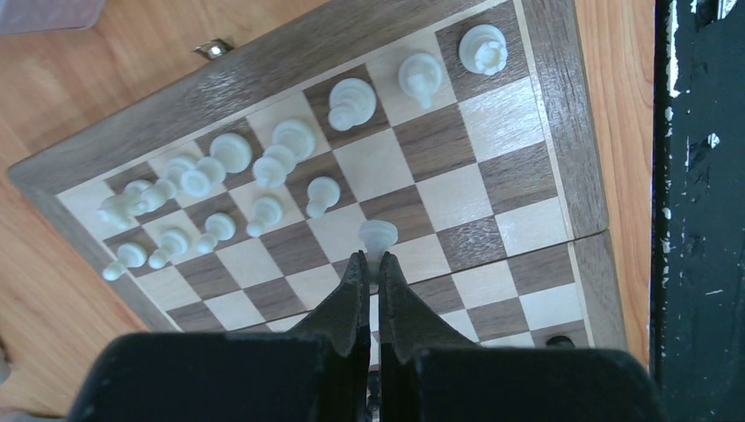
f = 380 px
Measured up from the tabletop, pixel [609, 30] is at 0 cm.
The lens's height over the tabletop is 19 cm.
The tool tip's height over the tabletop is 7 cm.
